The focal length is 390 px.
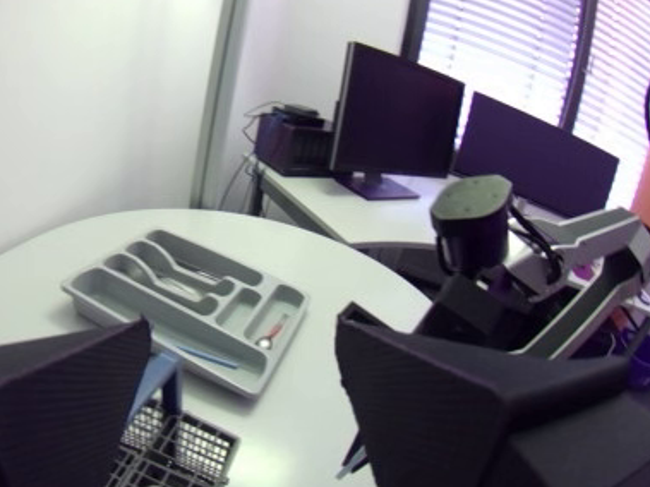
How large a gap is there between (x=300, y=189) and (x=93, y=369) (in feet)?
4.424

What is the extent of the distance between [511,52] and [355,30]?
104.6cm

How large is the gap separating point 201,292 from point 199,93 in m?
0.849

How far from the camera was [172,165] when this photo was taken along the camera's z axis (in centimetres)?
121.8

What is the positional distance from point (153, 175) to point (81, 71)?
0.479 m

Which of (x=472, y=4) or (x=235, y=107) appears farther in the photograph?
(x=472, y=4)

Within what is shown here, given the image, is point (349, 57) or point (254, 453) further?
point (349, 57)

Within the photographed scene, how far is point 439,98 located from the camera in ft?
4.911

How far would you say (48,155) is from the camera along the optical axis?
675 mm

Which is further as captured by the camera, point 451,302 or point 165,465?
point 165,465

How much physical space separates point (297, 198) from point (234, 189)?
1.661 feet

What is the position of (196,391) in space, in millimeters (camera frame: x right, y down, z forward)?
(-172, 211, 496)

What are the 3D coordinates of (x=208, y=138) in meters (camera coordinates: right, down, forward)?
(-0.302, -0.281, 0.967)

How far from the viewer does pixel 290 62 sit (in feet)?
6.723

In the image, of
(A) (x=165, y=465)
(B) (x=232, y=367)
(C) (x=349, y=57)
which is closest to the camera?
(A) (x=165, y=465)

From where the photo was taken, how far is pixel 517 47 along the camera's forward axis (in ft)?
6.758

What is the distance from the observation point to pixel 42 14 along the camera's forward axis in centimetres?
50.8

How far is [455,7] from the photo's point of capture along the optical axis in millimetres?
2019

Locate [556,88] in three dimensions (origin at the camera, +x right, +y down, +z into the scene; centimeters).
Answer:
(159.0, -96.7, 209.8)

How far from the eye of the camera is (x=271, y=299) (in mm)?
710

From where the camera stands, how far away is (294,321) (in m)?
0.656

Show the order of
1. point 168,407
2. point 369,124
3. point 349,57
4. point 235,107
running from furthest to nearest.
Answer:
point 235,107 → point 369,124 → point 349,57 → point 168,407

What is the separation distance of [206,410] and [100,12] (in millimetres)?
852
